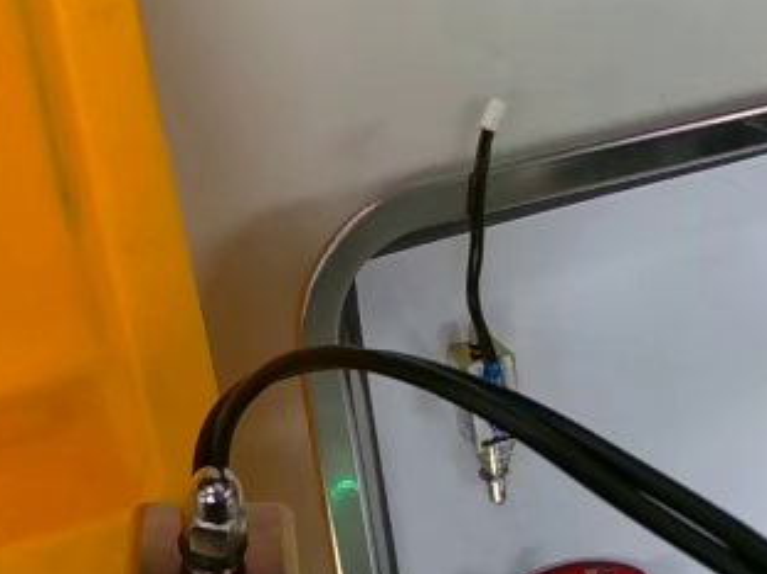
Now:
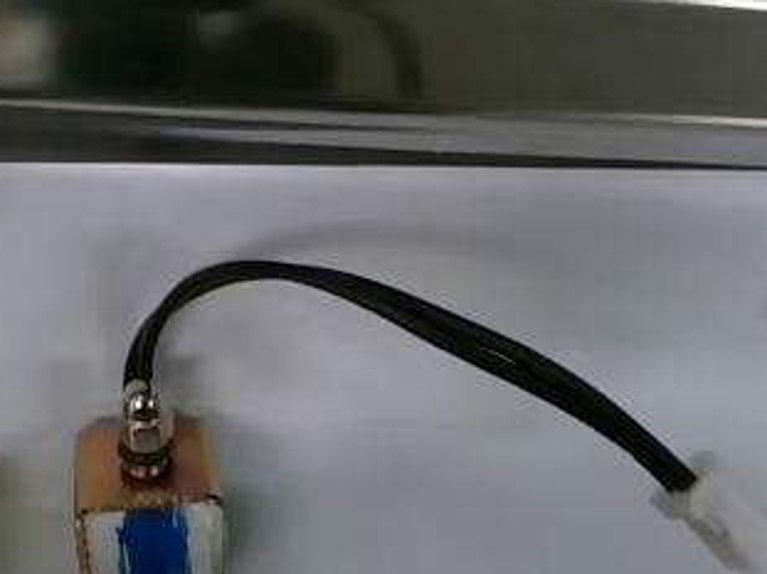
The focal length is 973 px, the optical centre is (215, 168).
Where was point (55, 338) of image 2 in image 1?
[518, 286]
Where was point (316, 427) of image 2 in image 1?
[614, 296]
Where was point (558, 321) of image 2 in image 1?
[691, 231]
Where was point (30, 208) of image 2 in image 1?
[505, 238]
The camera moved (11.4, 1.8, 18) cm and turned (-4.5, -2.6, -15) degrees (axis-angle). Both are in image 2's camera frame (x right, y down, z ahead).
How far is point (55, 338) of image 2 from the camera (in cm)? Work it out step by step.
In image 1: (518, 286)
Lens distortion: small
Without the rotation = (518, 286) rotated by (4.5, 2.6, 15) degrees = (532, 291)
Disparity in x = 532 - 55 = 477 px
Pixels from centre = 532 - 215 = 317 px
Depth = (focal length · move right - pixels from centre · move ahead) / disparity = (973 · 11.4 - 317 · 18) / 477 = (11092.2 - 5706) / 477 = 5386.2 / 477 = 11.3 cm
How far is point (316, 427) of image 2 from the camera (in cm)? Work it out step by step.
In image 1: (614, 296)
Lens distortion: small
Without the rotation = (614, 296) rotated by (4.5, 2.6, 15) degrees = (624, 327)
Disparity in x = 624 - 316 = 308 px
Pixels from centre = 624 - 215 = 409 px
Depth = (focal length · move right - pixels from centre · move ahead) / disparity = (973 · 11.4 - 409 · 18) / 308 = (11092.2 - 7362) / 308 = 3730.2 / 308 = 12.1 cm
